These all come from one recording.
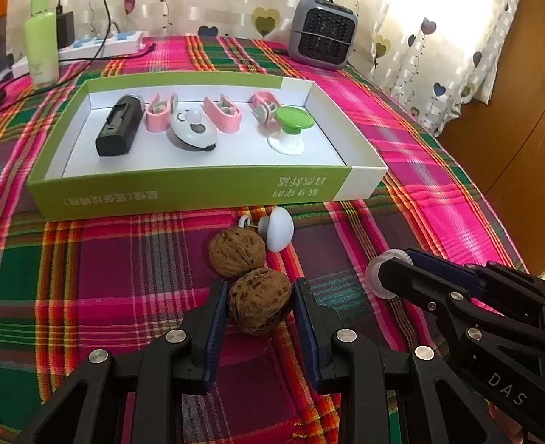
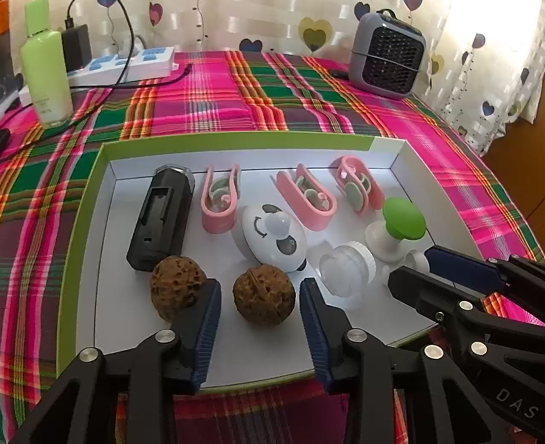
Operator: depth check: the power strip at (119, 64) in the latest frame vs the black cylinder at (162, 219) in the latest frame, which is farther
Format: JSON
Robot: {"answer": "power strip"}
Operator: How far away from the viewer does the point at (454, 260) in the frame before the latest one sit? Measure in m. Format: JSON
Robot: {"answer_m": 0.192}
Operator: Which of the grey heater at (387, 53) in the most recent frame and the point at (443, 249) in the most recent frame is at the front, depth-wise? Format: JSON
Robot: {"answer": "point at (443, 249) in the most recent frame"}
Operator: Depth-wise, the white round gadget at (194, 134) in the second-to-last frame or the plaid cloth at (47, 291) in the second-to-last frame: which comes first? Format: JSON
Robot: {"answer": "plaid cloth"}
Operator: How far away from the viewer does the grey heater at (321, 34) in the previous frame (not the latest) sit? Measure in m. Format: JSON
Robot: {"answer_m": 0.365}
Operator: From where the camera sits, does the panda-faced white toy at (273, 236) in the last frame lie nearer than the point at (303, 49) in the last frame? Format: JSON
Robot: {"answer": true}
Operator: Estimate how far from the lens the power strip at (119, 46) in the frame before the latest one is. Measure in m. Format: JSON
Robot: {"answer_m": 0.295}
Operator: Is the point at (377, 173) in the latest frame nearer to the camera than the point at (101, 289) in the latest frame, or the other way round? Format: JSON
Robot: {"answer": "point at (101, 289) in the latest frame"}
